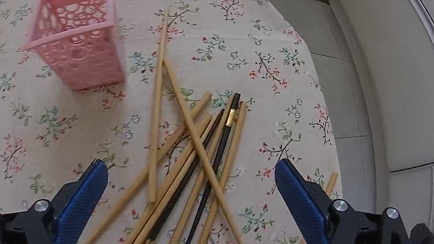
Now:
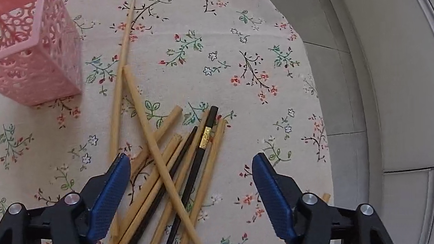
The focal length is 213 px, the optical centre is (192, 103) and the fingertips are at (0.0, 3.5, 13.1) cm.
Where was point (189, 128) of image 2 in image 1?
[217, 110]
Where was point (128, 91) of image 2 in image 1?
[168, 79]
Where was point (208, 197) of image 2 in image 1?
[234, 169]
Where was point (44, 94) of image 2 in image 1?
[92, 79]
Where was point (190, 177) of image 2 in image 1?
[218, 150]
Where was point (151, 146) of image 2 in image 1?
[188, 122]
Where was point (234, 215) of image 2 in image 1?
[255, 186]
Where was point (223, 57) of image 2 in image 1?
[242, 56]
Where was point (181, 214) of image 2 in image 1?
[213, 181]
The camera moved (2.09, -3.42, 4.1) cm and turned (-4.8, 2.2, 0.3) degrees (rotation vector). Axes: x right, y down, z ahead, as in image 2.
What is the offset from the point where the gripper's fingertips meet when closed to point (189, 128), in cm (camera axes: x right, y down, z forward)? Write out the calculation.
Same point in image 1: (217, 110)
Lens distortion: small
Without the rotation = (217, 110) rotated by (4.8, -2.2, -0.3) degrees = (209, 92)
Parallax in y = 92 − 128 = -36 px
Pixels from centre = 92 − 103 = -11 px
Depth = (focal length × move down − pixels from centre × move ahead) / parallax = (213 × (-3.42) − (-11) × 4.1) / (-36) = (-728.46 − (-45.1)) / (-36) = -683.36 / (-36) = 19.0 cm
Right of the camera = (x − centre x) × depth / focal length = (189 − 192) × 19.0 / 213 = -0.3 cm
Down from the camera = (y − centre y) × depth / focal length = (128 − 103) × 19.0 / 213 = 2.2 cm
From the fingertips = (right, down, depth) − fingertips = (-0.3, 2.2, 19.0) − (0.0, 3.5, 13.1) = (-0.3, -1.3, 5.9) cm
Between the fingers? no
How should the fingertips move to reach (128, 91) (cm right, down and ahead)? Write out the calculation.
Same point in image 1: (168, 79)
Lens distortion: small
Without the rotation = (168, 79) rotated by (4.8, -2.2, -0.3) degrees = (159, 61)
Parallax in x = 159 − 128 = 31 px
Pixels from centre = 159 − 192 = -33 px
Depth = (focal length × move right − pixels from centre × move ahead) / parallax = (213 × 2.09 − (-33) × 4.1) / 31 = (445.17 − (-135.3)) / 31 = 580.47 / 31 = 18.7 cm
Right of the camera ≈ -5.8 cm
Down from the camera ≈ -1.1 cm
From the fingertips = (right, down, depth) − fingertips = (-5.8, -1.1, 18.7) − (0.0, 3.5, 13.1) = (-5.8, -4.6, 5.6) cm
Between the fingers? no
